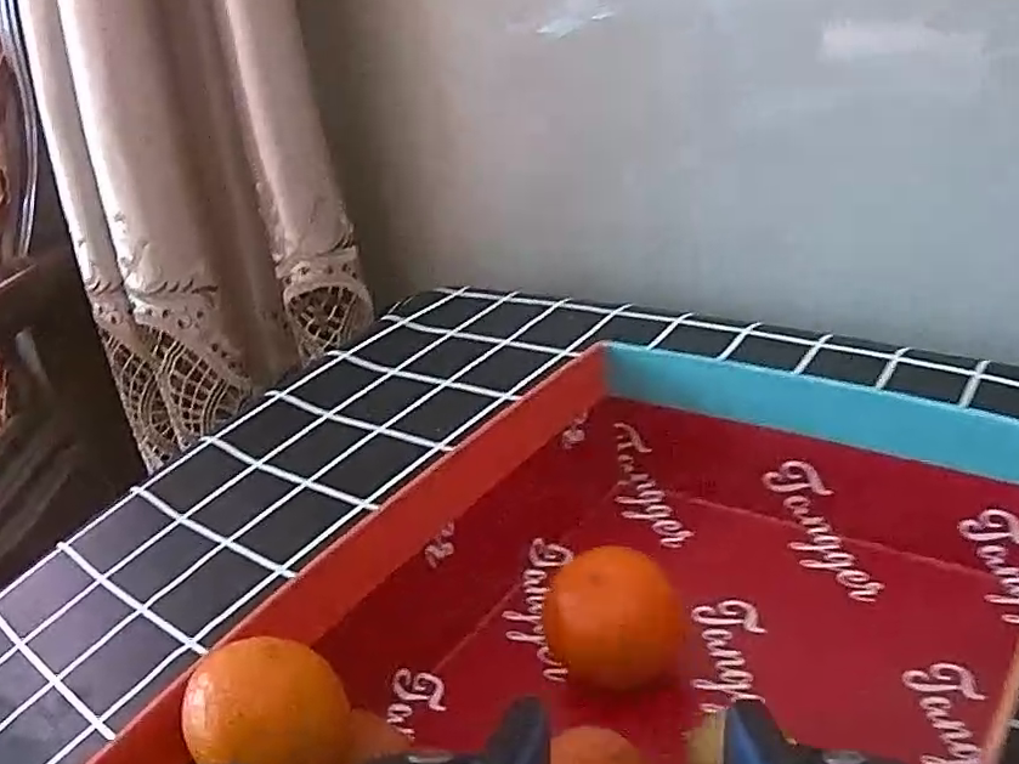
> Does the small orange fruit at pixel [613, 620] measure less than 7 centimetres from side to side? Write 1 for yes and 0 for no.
1
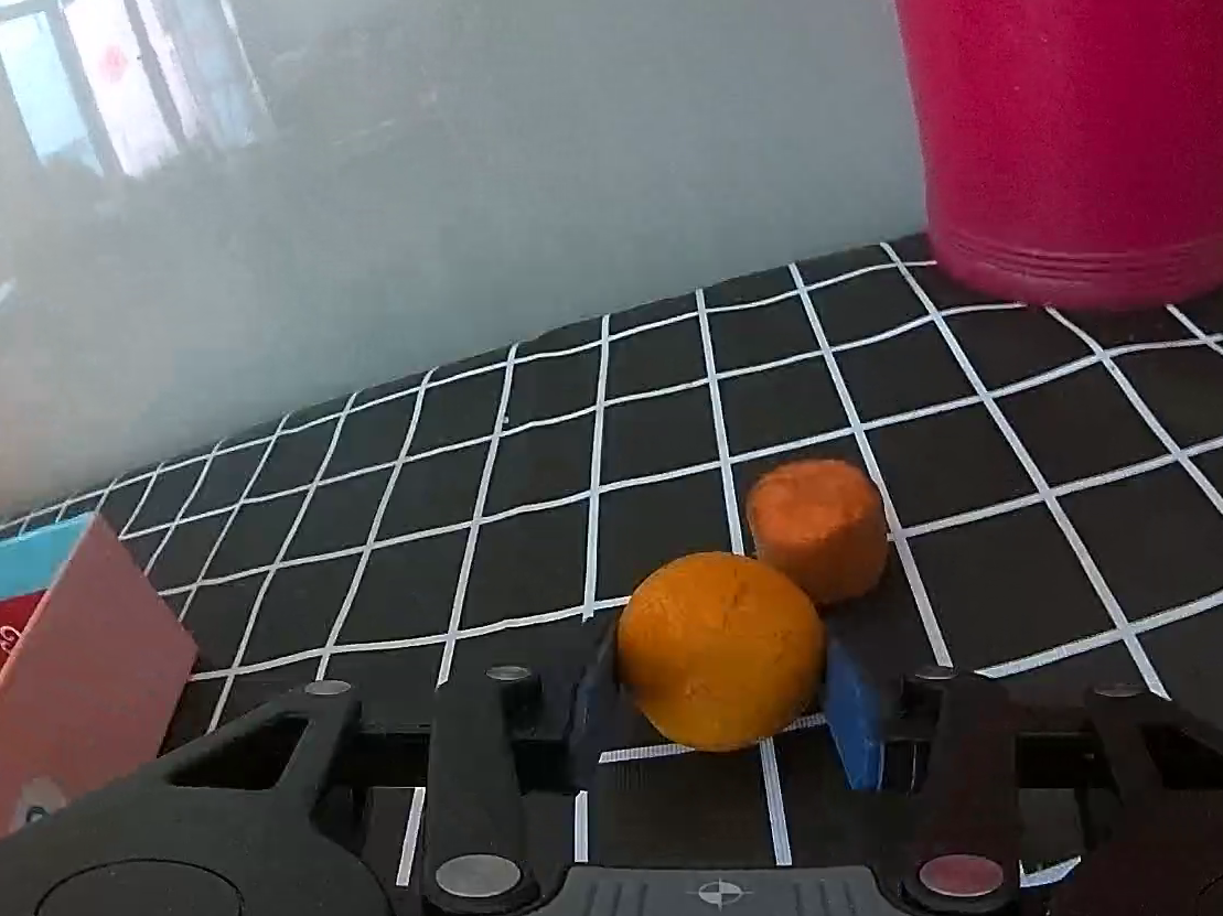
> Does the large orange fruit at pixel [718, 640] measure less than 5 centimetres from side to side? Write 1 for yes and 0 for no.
1
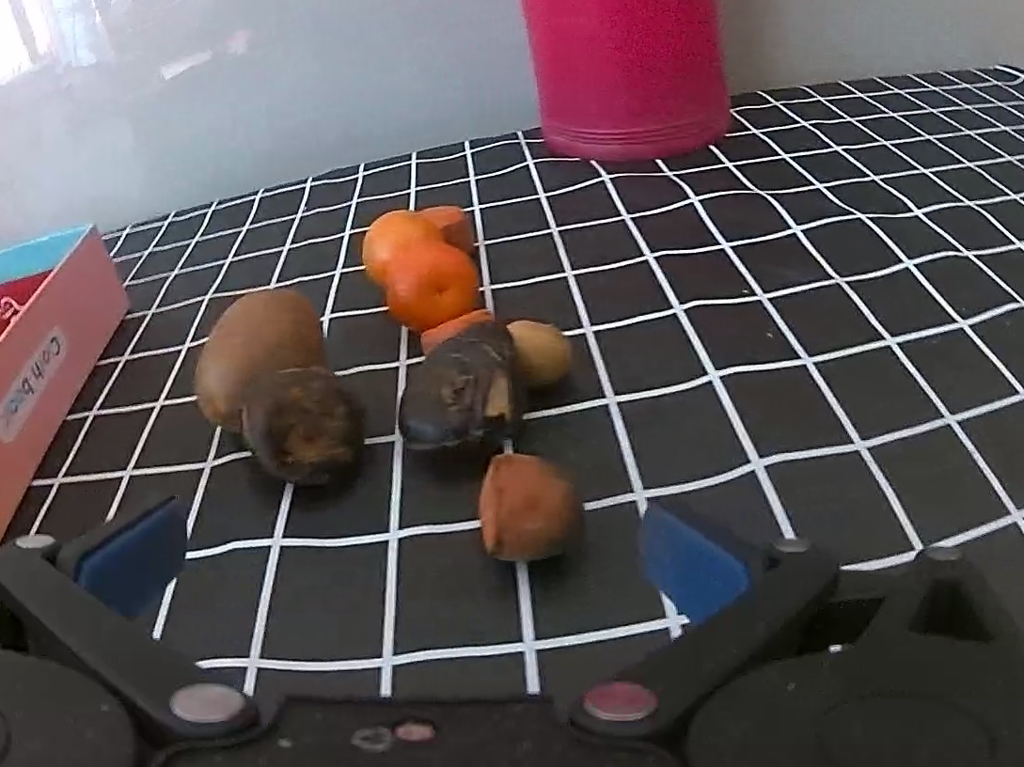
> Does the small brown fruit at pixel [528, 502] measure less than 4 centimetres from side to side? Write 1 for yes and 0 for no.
1
